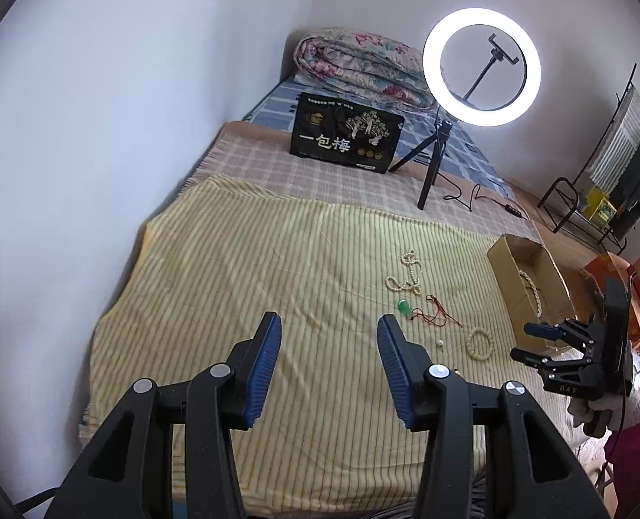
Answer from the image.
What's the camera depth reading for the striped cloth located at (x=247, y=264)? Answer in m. Roughly 0.35m from the viewpoint.
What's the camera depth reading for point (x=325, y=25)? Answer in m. Roughly 1.08m from the viewpoint.
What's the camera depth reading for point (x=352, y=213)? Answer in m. Roughly 0.47m from the viewpoint.
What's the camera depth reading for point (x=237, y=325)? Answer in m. Roughly 0.30m from the viewpoint.
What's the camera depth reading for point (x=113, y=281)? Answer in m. Roughly 0.28m from the viewpoint.
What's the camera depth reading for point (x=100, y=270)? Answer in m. Roughly 0.25m from the viewpoint.
